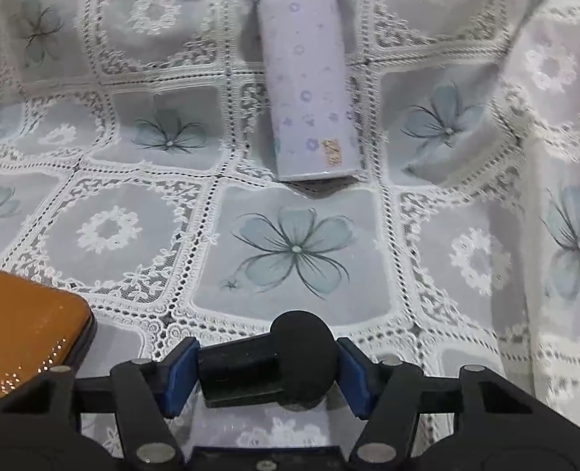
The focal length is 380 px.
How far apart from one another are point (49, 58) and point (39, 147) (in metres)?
0.088

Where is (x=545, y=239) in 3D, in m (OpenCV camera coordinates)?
(0.141, 0.000, 0.174)

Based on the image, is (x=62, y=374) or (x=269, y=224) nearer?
(x=62, y=374)

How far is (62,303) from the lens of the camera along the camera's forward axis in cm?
15.0

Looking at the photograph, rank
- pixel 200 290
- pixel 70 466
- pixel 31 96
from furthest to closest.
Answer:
1. pixel 31 96
2. pixel 200 290
3. pixel 70 466

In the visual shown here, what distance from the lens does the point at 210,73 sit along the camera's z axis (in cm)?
29.0

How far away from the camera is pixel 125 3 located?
25.8cm

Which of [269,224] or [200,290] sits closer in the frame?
[200,290]

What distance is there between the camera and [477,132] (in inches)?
9.33

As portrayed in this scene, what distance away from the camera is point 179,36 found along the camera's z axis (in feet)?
0.900

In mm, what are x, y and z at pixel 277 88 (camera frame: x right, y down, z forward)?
(-8, -105, 256)

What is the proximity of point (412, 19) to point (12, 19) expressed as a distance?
1.198ft

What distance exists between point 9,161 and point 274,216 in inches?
10.13

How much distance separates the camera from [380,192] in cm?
26.8

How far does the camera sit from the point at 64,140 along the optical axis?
0.307m

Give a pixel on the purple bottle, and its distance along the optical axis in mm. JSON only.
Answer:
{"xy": [306, 82], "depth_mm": 245}

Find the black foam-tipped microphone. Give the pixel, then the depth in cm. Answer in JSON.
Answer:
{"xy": [273, 365], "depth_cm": 12.3}

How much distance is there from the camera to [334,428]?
139 mm

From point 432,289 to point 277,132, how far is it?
15.1 centimetres
